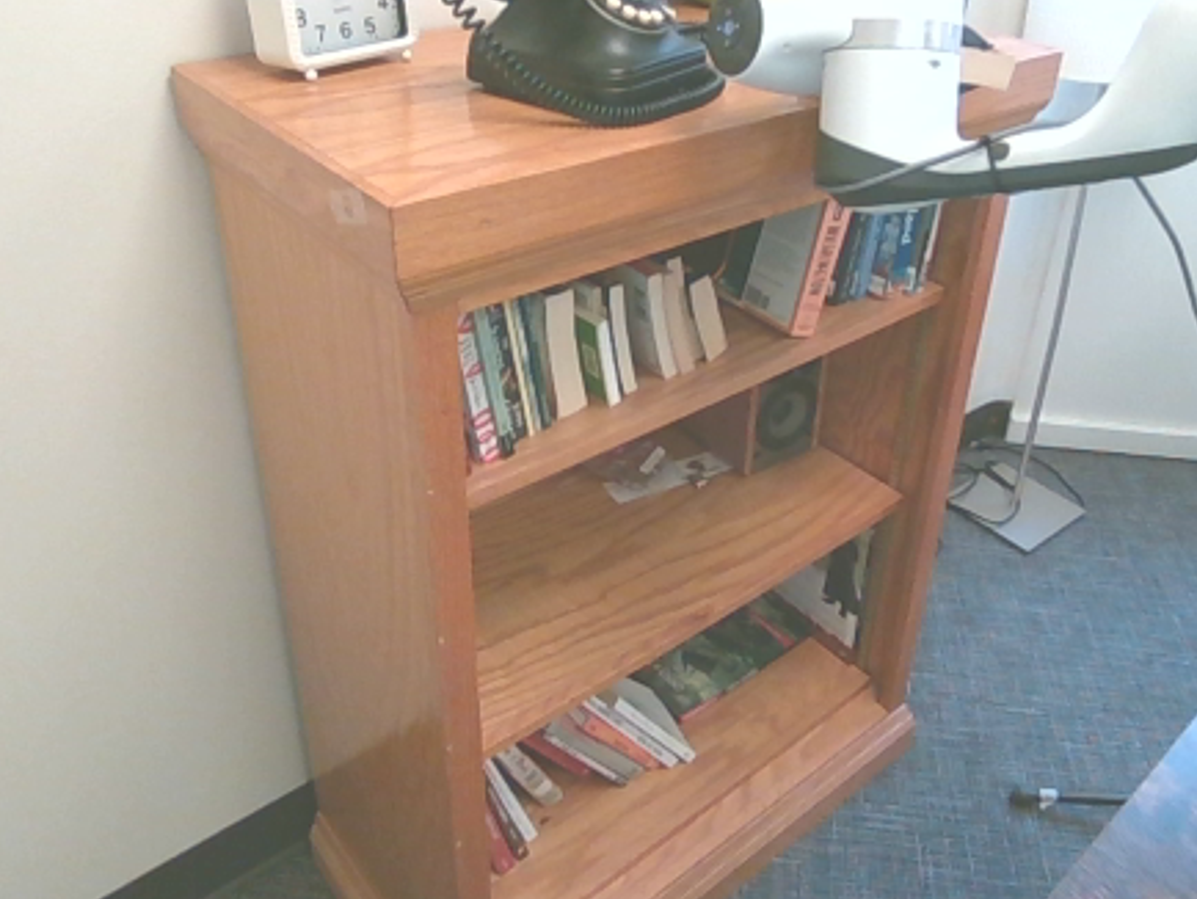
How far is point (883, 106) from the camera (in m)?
0.753
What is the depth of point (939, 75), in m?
0.754
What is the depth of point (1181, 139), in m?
0.669
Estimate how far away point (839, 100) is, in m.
0.772
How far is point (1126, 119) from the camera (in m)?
0.677
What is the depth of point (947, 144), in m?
0.755
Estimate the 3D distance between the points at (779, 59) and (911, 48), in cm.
9.3
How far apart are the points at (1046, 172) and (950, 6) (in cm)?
13.3
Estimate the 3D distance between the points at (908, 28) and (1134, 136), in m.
0.163
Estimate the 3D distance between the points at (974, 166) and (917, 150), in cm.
4.1
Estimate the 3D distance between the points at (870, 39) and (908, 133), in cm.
6.9
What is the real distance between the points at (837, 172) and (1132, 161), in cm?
19.1
